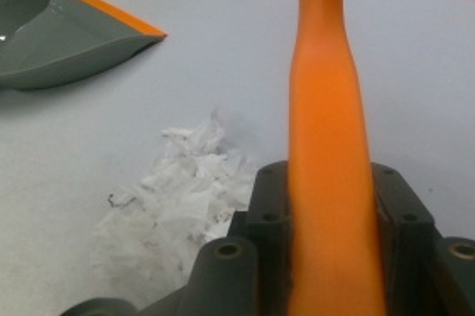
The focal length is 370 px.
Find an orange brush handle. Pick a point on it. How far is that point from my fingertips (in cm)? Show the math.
Where the fingertips would meet: pixel (322, 191), depth: about 11.2 cm
Orange brush handle: pixel (337, 310), depth: about 7.7 cm
Forward = object depth - fingertip depth = 7.7 - 11.2 = -3.5 cm
Right of the fingertips: about 0.0 cm
Down from the fingertips: about 2.3 cm
Total distance = sqrt(forward^2 + right^2 + down^2) = sqrt((-3.5)^2 + 0.0^2 + 2.3^2) = 4.2 cm
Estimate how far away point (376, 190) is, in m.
0.093
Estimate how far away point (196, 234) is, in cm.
19.9
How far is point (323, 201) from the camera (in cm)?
8.9
